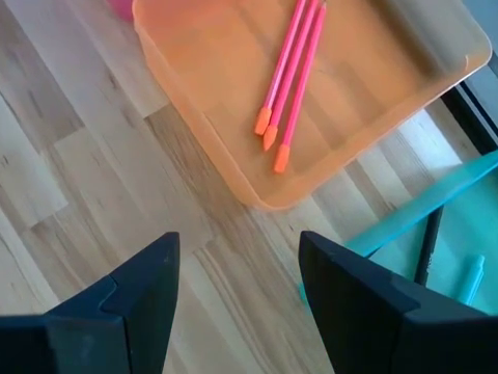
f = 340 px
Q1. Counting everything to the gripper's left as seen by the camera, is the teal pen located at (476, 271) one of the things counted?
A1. no

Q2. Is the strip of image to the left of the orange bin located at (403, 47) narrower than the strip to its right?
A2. no

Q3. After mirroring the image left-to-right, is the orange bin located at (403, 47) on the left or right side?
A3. left

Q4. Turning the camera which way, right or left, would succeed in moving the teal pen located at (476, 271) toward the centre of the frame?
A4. right

